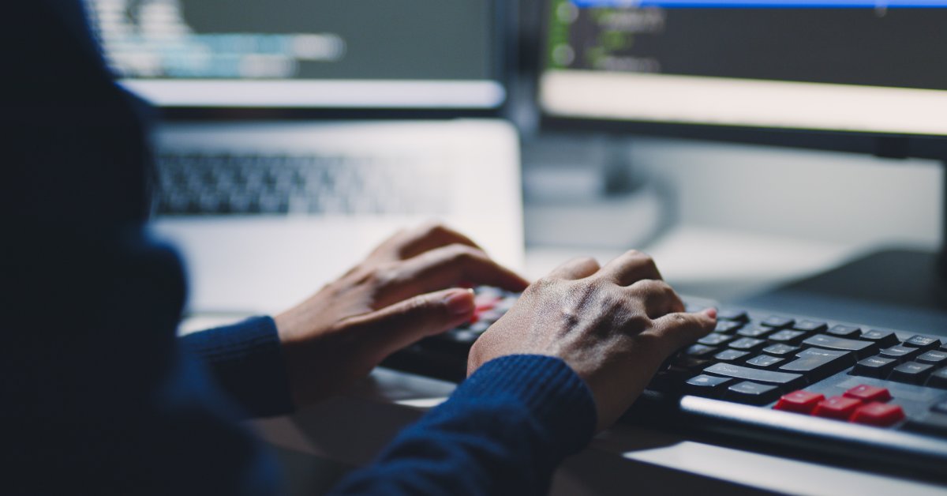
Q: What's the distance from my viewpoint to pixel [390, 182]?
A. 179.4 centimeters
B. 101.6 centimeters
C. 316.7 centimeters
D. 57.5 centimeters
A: B
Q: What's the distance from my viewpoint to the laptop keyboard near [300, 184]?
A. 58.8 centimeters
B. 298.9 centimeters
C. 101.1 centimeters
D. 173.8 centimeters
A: C
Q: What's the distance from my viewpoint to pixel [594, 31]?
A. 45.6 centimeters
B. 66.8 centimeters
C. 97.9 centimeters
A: C
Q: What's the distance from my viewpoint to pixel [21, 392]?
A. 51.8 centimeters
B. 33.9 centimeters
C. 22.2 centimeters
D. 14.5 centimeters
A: A
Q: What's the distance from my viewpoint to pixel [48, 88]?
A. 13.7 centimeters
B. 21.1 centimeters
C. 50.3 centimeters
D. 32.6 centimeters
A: C
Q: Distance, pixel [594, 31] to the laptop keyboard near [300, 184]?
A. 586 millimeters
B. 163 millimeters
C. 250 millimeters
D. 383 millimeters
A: C
